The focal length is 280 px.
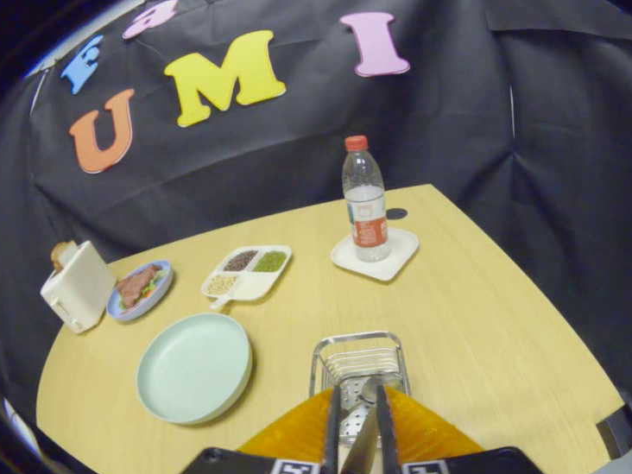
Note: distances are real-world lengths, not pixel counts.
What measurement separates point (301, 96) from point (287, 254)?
56.7 cm

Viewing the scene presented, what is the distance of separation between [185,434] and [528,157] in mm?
1119

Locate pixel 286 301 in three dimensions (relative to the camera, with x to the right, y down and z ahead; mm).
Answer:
(-50, 117, 434)

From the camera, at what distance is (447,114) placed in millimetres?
734

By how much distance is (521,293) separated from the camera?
12.05 inches

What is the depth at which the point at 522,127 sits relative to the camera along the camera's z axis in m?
0.64

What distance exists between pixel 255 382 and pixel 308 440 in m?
0.26

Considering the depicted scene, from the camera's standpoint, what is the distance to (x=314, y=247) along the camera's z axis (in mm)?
564

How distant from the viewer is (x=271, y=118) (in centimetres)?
77.5

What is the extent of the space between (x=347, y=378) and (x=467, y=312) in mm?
189

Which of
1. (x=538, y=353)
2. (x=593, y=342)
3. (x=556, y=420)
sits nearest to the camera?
(x=556, y=420)

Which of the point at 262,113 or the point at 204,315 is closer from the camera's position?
the point at 204,315

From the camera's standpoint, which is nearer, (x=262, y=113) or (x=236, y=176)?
(x=262, y=113)

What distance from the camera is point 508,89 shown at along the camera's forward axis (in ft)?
2.04

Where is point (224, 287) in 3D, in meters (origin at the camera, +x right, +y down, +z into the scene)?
(-0.173, 0.102, 0.489)

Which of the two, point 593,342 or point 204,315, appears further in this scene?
point 593,342

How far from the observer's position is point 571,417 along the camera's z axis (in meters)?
0.12

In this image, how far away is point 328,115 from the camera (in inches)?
30.51

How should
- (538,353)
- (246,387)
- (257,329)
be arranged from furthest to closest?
1. (257,329)
2. (246,387)
3. (538,353)

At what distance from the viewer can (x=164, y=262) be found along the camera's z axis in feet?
2.01

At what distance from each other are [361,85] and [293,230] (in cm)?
54.9

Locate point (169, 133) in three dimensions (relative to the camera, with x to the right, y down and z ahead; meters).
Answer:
(-0.494, -0.398, 0.754)

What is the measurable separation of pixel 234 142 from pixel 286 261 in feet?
1.74
